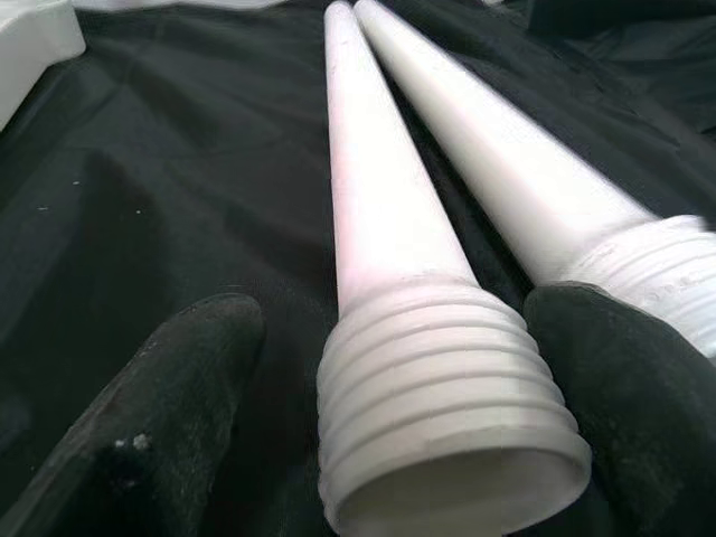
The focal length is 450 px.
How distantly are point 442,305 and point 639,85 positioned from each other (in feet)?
0.942

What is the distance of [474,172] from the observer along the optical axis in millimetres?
158

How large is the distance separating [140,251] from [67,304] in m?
0.028

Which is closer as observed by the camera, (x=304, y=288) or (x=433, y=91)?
(x=304, y=288)

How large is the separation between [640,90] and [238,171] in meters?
0.249

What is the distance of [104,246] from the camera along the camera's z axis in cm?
15.4

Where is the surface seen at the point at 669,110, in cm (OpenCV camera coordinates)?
(17.4, -8.2, 25.4)

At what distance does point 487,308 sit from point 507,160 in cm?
7.8

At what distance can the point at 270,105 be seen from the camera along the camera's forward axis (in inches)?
9.81

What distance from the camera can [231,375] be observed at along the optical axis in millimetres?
76

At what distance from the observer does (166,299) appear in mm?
136

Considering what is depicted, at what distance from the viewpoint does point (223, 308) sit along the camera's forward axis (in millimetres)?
84

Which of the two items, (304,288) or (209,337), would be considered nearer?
(209,337)

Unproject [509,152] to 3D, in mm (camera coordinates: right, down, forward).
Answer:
(49, -34, 146)

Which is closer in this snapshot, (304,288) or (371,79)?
(304,288)

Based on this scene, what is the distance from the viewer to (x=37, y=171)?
0.193 meters

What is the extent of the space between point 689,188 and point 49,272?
0.241 meters

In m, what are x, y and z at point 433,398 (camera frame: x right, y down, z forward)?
(0.011, 0.020, 0.065)

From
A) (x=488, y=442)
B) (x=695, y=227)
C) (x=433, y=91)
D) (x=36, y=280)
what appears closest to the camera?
(x=488, y=442)

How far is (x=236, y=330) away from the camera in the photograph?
0.081 metres

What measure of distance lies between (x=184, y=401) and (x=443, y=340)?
39 millimetres

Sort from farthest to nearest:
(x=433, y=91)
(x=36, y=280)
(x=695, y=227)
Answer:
1. (x=433, y=91)
2. (x=36, y=280)
3. (x=695, y=227)

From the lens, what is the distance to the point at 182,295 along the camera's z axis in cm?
13.7
